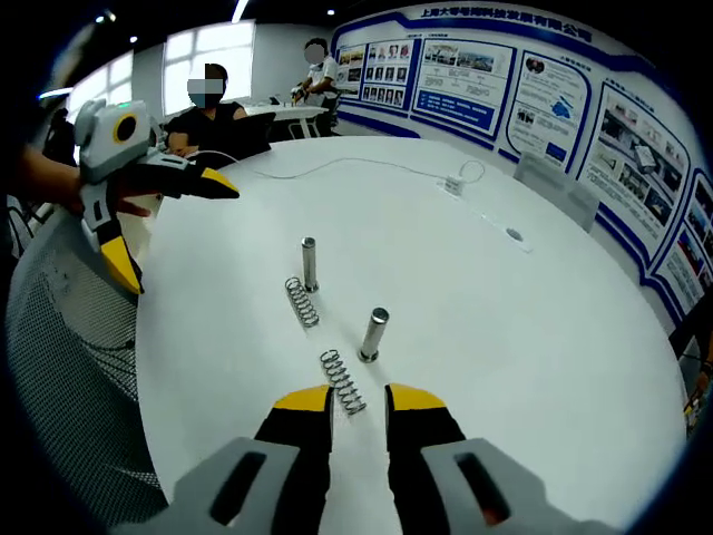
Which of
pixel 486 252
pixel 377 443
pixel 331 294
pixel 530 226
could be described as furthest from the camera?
pixel 530 226

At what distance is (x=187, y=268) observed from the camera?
0.229m

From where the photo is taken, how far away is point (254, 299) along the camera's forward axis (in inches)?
8.39

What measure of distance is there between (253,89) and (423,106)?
310.5 cm

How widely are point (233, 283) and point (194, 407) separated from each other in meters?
0.134

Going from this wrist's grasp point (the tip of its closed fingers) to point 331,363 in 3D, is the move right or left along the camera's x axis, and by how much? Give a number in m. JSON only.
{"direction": "left", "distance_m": 0.027}

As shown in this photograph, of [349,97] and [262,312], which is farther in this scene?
[349,97]

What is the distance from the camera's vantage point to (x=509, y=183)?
69.4 centimetres

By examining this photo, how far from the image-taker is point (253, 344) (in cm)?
17.9

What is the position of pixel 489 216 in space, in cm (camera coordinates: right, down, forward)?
(26.6, -12.3, 42.1)

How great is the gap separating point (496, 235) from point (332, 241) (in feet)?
0.950

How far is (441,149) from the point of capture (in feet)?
2.760

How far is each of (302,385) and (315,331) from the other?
0.050 m

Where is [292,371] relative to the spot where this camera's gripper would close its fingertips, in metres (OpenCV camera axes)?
(-0.057, 0.013, 0.043)

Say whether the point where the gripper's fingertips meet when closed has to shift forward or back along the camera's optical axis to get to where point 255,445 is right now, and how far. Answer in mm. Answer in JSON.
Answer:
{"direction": "back", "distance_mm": 75}

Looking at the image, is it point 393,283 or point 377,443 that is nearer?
point 377,443

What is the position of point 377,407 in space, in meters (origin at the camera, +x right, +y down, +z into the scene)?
(0.012, 0.098, 0.156)

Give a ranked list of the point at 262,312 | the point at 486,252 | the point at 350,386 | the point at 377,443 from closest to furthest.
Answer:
1. the point at 377,443
2. the point at 350,386
3. the point at 262,312
4. the point at 486,252

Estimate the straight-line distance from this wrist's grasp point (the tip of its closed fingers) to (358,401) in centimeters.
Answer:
4.5

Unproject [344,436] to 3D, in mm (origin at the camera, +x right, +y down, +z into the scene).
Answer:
(-11, 112, 137)

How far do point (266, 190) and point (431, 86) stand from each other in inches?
104.34

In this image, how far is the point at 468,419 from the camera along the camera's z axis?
15.0 cm

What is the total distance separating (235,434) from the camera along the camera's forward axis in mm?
123

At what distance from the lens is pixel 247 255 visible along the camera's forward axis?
25.6cm

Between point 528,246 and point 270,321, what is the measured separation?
1.462 ft

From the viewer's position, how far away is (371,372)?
17.6 cm

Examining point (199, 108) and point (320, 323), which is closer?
point (320, 323)
